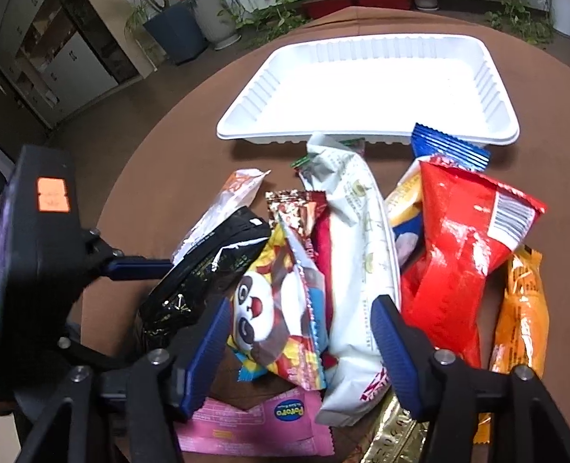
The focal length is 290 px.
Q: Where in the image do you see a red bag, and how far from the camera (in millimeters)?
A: (455, 249), 111 mm
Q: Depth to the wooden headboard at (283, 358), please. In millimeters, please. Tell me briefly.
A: I'd need a view that shows the wooden headboard, and this one doesn't.
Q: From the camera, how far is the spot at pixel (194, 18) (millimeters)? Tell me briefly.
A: The depth is 1709 mm.
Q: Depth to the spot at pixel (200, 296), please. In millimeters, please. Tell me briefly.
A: Depth: 184 mm.
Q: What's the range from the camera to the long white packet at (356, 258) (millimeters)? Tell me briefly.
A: Around 137 mm.
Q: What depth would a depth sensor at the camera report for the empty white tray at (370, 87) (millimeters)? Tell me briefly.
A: Estimated at 255 mm.
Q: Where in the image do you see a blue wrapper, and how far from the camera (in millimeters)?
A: (451, 149), 149 mm
